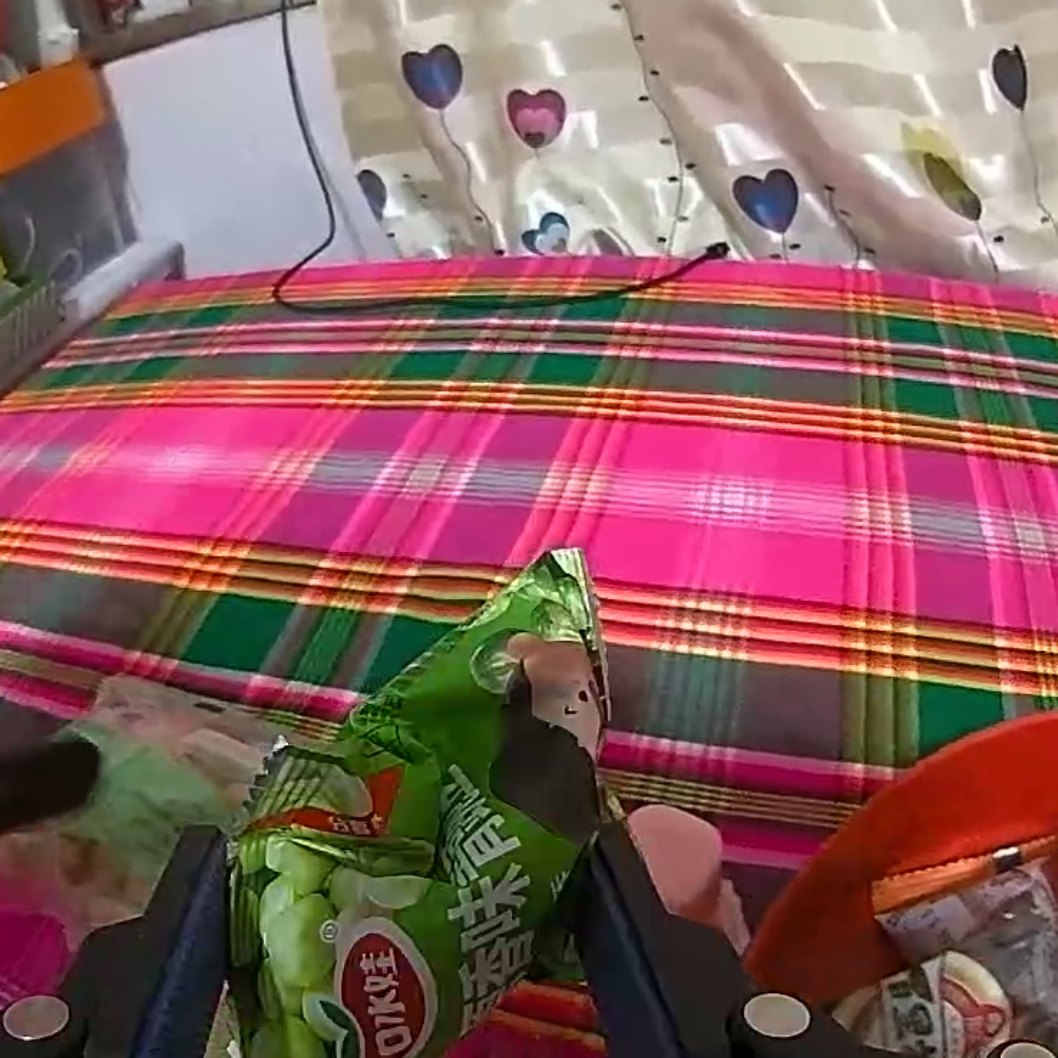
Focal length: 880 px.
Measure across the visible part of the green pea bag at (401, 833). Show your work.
True size ≈ 4.1 cm
Edges: (332, 740), (512, 984)
Size in pixels = √((512 − 332)² + (984 − 740)²) = 303 px
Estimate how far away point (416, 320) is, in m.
0.522
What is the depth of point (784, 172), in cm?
51.0
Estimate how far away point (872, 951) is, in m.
0.184
